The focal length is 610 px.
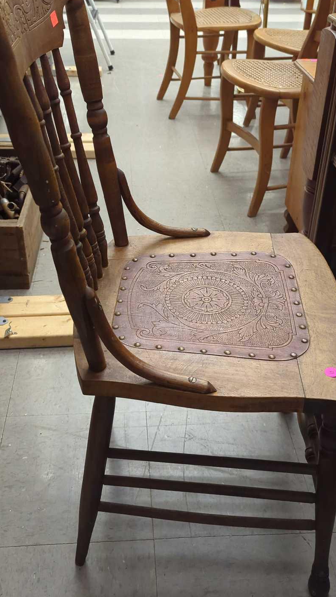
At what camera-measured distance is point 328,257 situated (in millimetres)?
1795

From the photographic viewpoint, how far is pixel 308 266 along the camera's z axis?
1.25m

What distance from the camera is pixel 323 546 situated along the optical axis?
1.16m

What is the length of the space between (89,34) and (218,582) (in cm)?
109

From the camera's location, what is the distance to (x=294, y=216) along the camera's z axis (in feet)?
7.22

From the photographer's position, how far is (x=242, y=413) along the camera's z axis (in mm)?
1652

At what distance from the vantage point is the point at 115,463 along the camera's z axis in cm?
150

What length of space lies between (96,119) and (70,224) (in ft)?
0.92

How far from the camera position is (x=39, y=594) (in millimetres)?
1213

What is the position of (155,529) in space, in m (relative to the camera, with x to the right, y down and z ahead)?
(-0.03, 0.50, 1.35)

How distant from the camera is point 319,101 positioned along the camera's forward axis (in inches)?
61.4

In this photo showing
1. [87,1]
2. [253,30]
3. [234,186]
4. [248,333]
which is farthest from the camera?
[87,1]

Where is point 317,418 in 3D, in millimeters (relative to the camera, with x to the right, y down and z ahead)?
(307, 246, 1269)

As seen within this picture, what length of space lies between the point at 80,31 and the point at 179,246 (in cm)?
48

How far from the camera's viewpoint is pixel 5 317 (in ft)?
6.16

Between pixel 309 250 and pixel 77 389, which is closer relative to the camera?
pixel 309 250

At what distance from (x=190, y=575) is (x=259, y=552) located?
0.51 ft

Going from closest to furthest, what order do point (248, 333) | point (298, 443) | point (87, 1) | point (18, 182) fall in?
point (248, 333)
point (298, 443)
point (18, 182)
point (87, 1)

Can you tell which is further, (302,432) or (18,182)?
(18,182)

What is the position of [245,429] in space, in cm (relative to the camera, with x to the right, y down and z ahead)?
(20, 33, 158)

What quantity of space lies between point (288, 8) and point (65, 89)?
572 cm

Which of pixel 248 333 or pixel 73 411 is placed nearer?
pixel 248 333

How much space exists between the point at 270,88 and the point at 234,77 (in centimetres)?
23
